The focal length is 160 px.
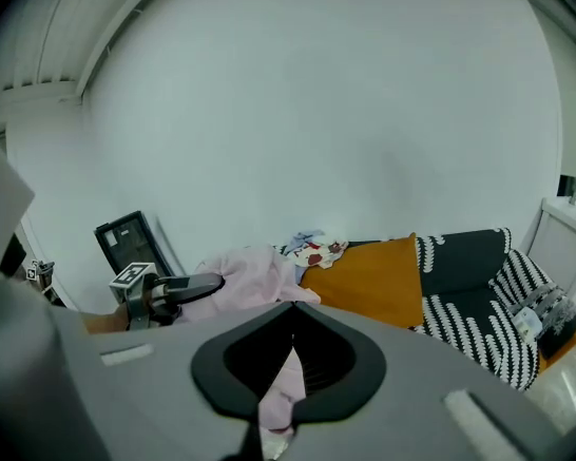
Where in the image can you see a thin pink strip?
(279, 384)

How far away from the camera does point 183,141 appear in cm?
73.8

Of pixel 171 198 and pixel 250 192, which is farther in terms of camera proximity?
pixel 171 198

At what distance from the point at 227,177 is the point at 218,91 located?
42.9 centimetres

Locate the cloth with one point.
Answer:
(245, 271)

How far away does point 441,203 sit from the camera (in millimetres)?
515

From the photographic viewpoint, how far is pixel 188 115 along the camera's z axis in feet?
2.187

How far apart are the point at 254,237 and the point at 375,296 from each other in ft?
2.111

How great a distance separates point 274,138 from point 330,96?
0.921 ft

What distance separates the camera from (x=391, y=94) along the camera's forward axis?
16.42 inches

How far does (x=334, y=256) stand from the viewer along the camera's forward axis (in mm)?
587

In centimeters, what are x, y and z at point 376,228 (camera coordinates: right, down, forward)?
(39.3, -1.0, 65.2)

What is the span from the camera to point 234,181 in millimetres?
754

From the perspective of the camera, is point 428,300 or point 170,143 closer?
point 428,300

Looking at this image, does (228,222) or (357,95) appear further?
(228,222)

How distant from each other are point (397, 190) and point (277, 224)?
0.560 metres

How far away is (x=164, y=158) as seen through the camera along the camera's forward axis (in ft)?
2.694

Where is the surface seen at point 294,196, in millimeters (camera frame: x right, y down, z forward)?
(30, -151, 701)

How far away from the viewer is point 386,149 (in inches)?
20.15
